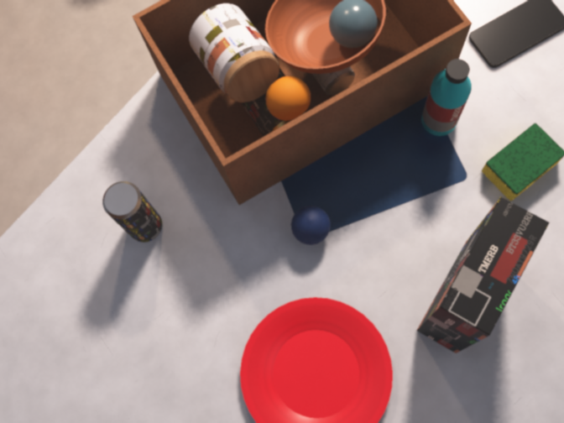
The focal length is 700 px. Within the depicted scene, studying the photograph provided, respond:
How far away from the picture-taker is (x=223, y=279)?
1026 millimetres

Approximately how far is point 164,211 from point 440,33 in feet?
1.588

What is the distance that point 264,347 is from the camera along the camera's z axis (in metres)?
0.983

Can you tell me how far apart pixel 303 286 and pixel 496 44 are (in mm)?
486

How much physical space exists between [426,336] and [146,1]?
160.8 centimetres

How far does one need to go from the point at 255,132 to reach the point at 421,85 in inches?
10.22

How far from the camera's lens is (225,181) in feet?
3.459

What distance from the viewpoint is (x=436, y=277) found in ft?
3.308

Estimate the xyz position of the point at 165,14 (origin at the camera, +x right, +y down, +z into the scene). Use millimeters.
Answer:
(-165, -279, 992)

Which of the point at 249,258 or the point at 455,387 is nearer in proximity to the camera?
the point at 455,387

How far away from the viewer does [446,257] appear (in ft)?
3.333

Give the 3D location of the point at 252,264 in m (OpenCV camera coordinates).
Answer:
(-0.044, 0.078, 1.030)

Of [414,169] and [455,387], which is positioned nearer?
[455,387]

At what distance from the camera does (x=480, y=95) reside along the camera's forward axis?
1.085 m

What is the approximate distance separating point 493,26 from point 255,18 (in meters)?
0.377

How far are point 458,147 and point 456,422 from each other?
1.310 ft

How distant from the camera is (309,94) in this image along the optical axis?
96.9cm

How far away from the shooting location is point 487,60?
1094mm

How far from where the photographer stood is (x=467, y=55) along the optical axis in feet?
3.628

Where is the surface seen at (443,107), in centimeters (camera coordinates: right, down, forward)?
(22.5, -14.4, 98.0)
